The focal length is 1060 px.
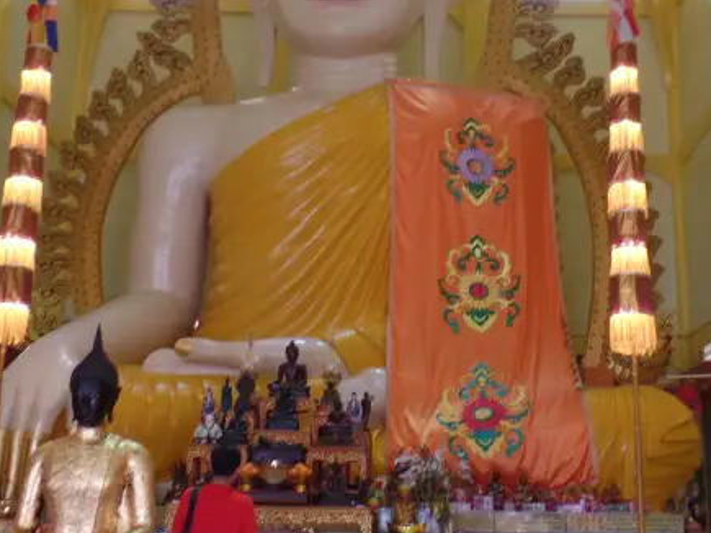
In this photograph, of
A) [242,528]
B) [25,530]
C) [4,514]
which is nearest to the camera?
[25,530]

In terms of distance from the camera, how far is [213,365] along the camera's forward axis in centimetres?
562

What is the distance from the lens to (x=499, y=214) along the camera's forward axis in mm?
6294

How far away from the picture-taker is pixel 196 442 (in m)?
4.94

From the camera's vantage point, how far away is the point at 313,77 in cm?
689

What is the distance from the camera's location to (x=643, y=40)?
377 inches

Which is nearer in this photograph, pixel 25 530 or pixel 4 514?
pixel 25 530

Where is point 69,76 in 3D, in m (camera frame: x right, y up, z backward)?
(-2.46, 1.64, -9.15)

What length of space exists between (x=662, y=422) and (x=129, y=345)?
2888 mm

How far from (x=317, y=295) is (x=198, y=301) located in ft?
2.71

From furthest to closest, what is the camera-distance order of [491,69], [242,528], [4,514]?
1. [491,69]
2. [4,514]
3. [242,528]

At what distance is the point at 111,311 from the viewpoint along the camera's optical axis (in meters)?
5.98

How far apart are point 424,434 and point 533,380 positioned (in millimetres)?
748

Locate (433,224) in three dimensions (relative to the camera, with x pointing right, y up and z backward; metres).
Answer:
(0.46, 0.24, -6.18)

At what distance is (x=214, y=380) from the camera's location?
5463 millimetres

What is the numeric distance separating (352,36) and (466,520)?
3213 mm

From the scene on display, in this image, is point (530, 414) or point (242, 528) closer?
point (242, 528)

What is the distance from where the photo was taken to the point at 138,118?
22.3ft

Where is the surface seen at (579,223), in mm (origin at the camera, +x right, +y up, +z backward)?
(1966, 381, -9283)

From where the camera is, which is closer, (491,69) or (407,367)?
(407,367)

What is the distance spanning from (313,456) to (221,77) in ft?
9.82

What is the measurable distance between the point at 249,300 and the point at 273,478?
1519 mm

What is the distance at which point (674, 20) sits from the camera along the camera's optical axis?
31.0ft
